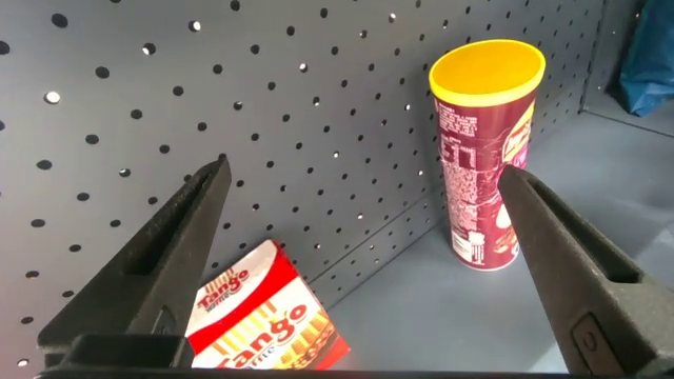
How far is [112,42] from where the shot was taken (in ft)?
0.557

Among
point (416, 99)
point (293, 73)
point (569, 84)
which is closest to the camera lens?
point (293, 73)

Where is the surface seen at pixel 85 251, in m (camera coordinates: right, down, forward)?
(-0.157, 0.036, 0.212)

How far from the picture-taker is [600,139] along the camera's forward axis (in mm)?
422

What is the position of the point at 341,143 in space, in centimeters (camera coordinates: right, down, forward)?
(0.4, -4.2, 28.6)

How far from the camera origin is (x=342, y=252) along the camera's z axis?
13.36 inches

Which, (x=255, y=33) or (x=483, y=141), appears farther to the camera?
(x=483, y=141)

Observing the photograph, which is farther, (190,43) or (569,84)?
(569,84)

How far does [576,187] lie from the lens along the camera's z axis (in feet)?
1.256

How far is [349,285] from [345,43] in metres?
0.238

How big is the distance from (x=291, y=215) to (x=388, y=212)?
108 mm

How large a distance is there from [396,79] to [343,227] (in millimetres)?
140

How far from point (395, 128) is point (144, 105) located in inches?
7.92

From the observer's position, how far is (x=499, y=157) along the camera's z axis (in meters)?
0.279

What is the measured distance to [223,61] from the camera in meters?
0.204

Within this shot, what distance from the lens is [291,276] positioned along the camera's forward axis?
270 millimetres

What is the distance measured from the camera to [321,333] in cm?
30.7

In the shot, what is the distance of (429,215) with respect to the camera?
0.394 metres

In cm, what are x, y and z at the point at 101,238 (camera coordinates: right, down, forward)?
(-14.8, 2.8, 21.4)

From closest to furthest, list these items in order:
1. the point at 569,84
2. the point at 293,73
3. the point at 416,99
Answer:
the point at 293,73 < the point at 416,99 < the point at 569,84

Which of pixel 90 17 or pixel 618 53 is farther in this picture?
pixel 618 53

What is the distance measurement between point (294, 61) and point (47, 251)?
190 millimetres

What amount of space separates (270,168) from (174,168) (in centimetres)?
6.8
